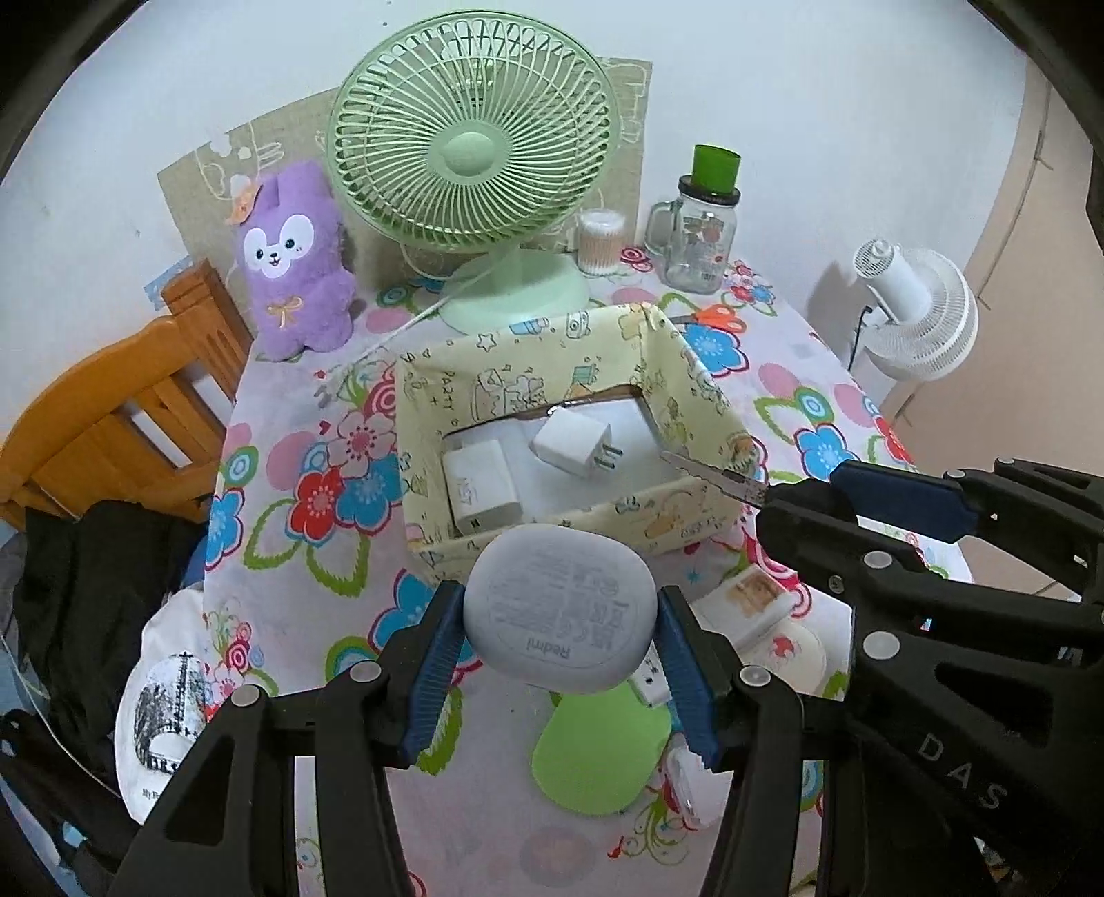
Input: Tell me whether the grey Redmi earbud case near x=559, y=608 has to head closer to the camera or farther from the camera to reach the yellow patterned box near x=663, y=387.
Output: Farther
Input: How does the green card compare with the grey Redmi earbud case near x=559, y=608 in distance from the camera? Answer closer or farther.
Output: Farther
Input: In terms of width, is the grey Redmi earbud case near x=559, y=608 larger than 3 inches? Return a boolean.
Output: False
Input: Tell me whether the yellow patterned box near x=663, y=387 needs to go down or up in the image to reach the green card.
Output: Down
